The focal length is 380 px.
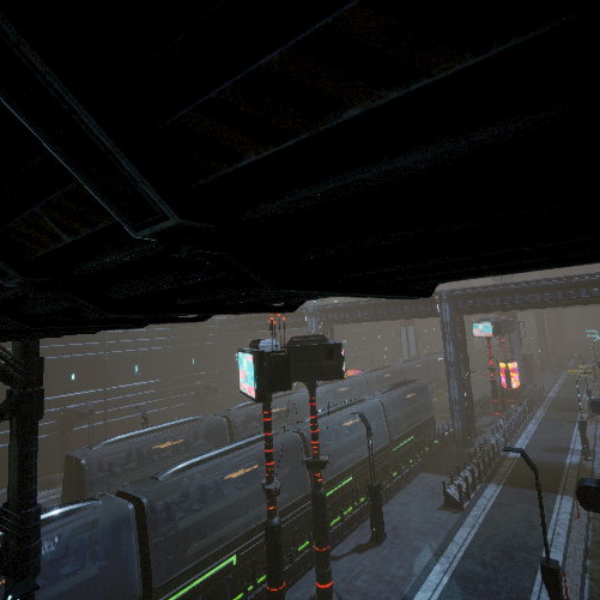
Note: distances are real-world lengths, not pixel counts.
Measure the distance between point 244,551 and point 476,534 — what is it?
34.0 ft

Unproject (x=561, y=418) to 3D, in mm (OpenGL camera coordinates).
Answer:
(24138, -10850, -33995)

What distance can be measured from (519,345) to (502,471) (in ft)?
90.3

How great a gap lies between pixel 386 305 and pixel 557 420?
18.8 meters

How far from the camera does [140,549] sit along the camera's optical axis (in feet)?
44.4

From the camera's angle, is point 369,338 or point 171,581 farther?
point 369,338

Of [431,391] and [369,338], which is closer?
[431,391]

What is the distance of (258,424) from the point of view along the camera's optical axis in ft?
88.7

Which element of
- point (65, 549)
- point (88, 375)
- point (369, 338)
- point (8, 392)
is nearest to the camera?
point (8, 392)

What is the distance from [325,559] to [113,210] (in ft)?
53.0

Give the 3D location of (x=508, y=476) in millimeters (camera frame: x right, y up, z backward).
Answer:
(12929, -10797, -23233)

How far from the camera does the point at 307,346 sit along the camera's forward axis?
14.5 meters

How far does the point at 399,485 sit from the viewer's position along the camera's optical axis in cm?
2289

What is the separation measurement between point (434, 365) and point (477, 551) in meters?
36.6

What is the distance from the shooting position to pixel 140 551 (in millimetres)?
13540

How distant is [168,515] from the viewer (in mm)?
14521

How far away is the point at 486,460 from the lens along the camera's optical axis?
25020mm

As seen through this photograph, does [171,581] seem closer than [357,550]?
Yes

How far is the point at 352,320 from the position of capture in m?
35.8

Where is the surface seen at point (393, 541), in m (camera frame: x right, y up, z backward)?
(4.34, -10.95, -17.77)

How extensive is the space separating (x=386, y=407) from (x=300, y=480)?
9.92 meters

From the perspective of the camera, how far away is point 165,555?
1524 centimetres

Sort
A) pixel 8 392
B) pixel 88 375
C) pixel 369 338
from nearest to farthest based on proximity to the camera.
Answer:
pixel 8 392
pixel 88 375
pixel 369 338
